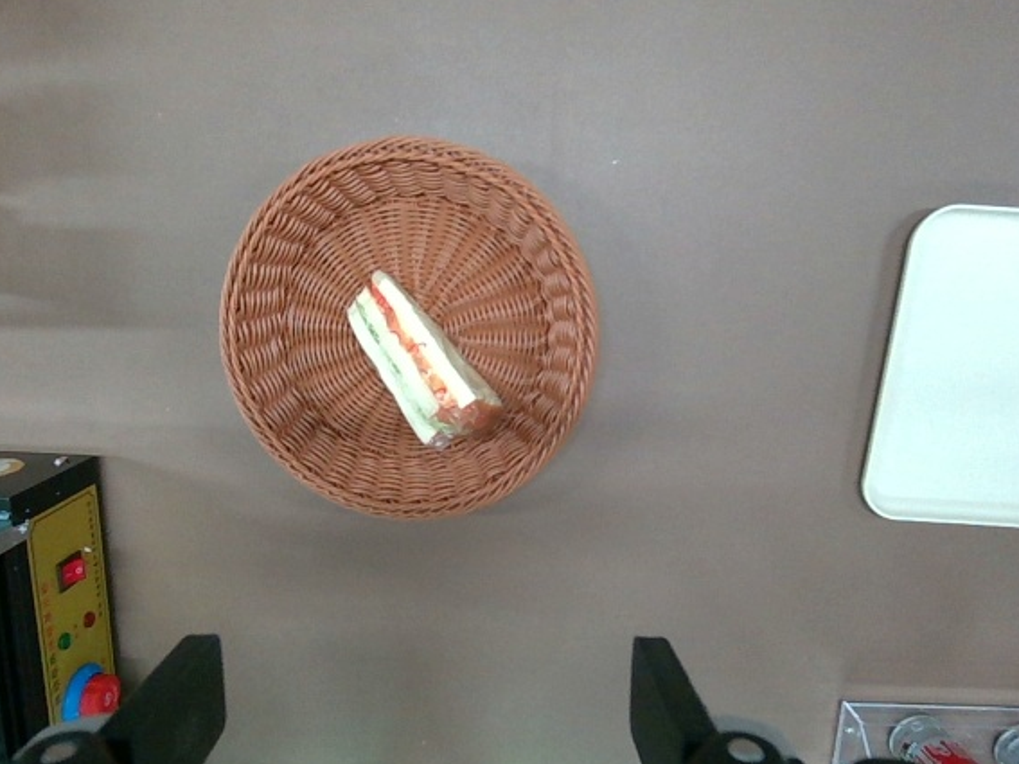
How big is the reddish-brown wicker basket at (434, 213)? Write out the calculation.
Actual size ≈ 29.0 cm
Edge pixels: (408, 137), (408, 516)
Size in pixels = 516 - 137 = 379 px
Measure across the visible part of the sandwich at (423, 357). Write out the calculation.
Actual size ≈ 5.5 cm
Edge pixels: (389, 387), (446, 338)
Size in pixels = √((446 - 389)² + (387 - 338)²) = 75 px
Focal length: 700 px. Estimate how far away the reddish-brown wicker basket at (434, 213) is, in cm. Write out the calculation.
Depth = focal length · actual size / size in pixels = 700 · 29.0 / 379 = 53.6 cm
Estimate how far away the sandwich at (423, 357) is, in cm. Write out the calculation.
Depth = focal length · actual size / size in pixels = 700 · 5.5 / 75 = 51.3 cm
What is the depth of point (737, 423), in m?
0.60
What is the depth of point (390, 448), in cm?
59.7
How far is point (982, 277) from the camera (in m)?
0.56
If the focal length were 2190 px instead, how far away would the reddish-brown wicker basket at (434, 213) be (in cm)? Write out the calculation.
Depth = focal length · actual size / size in pixels = 2190 · 29.0 / 379 = 167.6 cm
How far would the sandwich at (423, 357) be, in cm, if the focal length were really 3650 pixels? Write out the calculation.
Depth = focal length · actual size / size in pixels = 3650 · 5.5 / 75 = 267.7 cm
